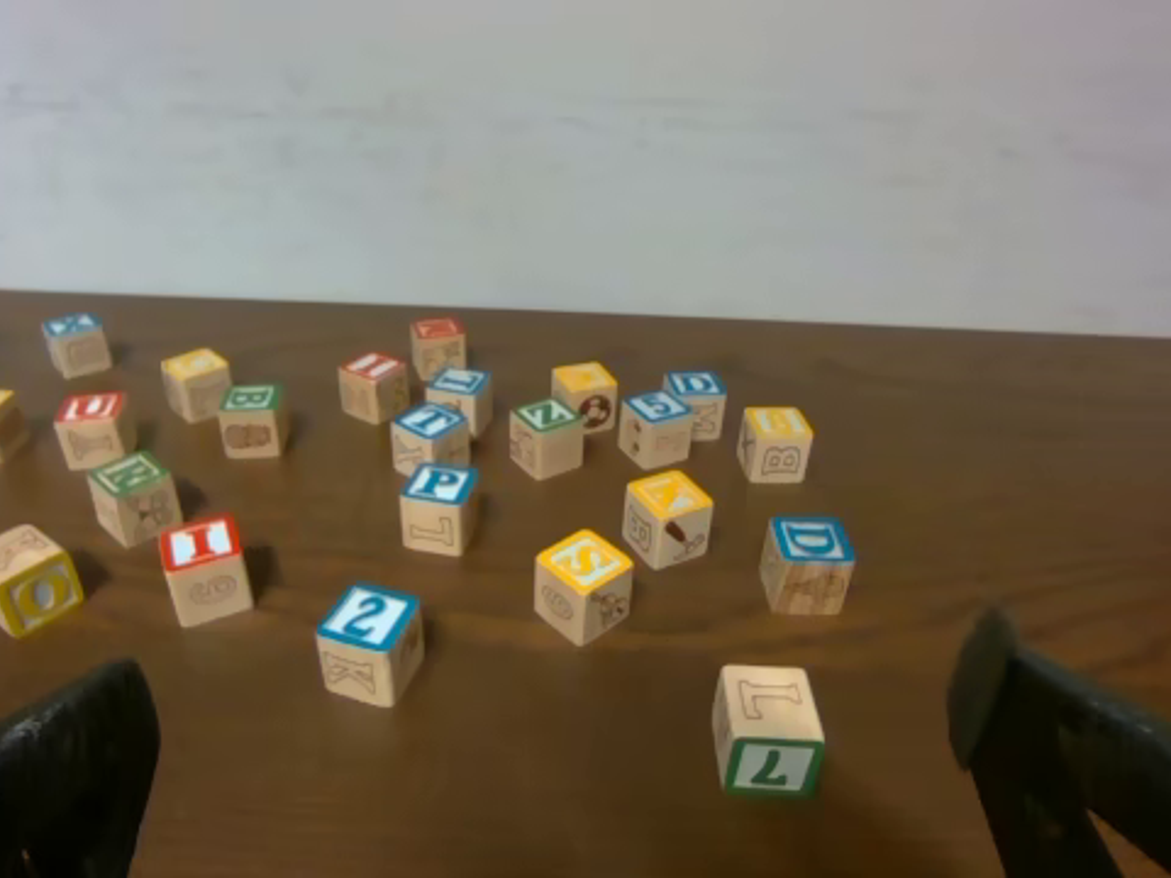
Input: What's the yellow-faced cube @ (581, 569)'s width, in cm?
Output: About 4.4 cm, judging by the image.
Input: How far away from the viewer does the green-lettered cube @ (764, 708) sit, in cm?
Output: Somewhere near 25.5 cm.
